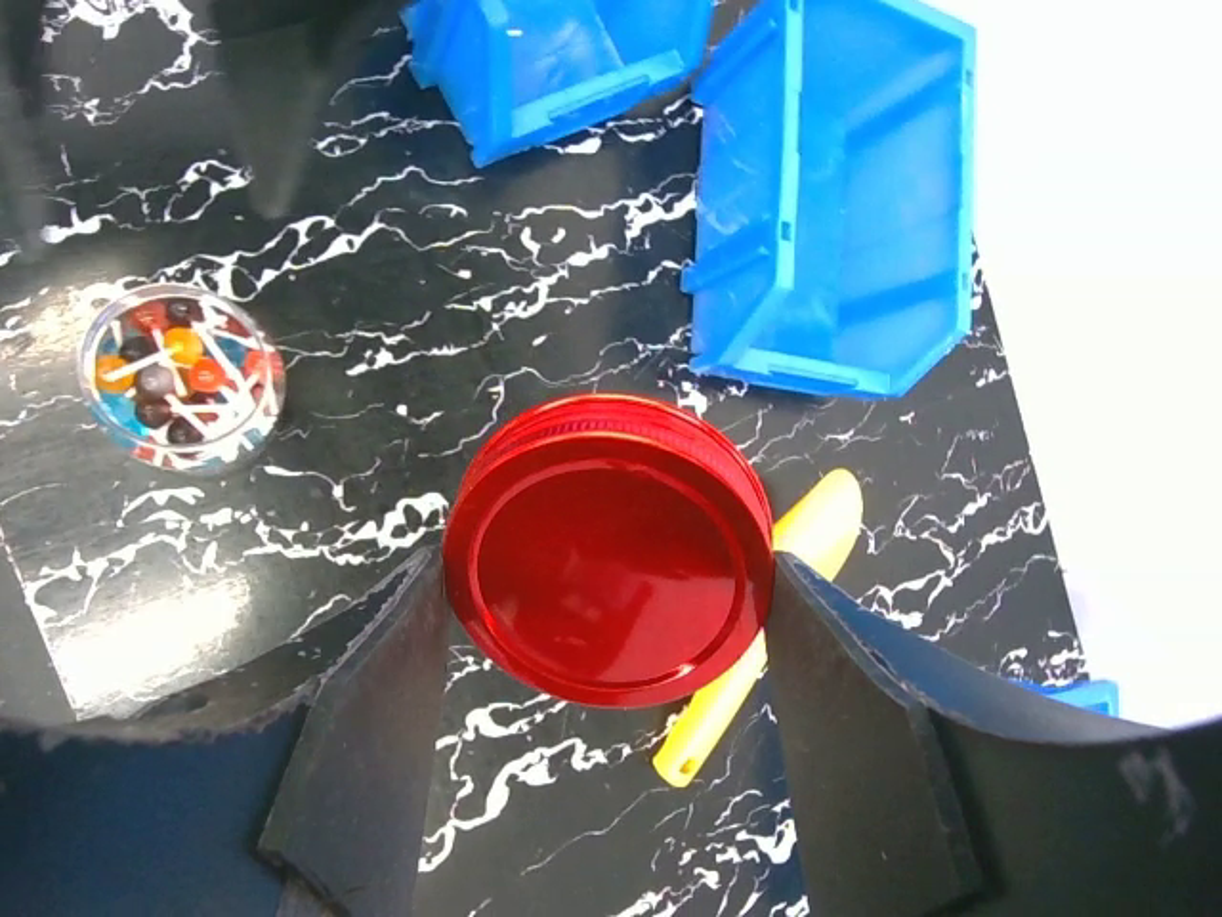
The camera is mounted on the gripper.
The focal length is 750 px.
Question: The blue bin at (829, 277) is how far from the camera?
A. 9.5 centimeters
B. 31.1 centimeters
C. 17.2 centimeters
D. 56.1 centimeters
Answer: D

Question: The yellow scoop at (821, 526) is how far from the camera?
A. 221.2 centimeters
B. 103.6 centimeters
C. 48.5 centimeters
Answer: C

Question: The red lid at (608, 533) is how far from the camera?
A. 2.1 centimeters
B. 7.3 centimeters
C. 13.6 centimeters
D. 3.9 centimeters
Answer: C

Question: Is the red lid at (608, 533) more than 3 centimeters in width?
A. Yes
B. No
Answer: A

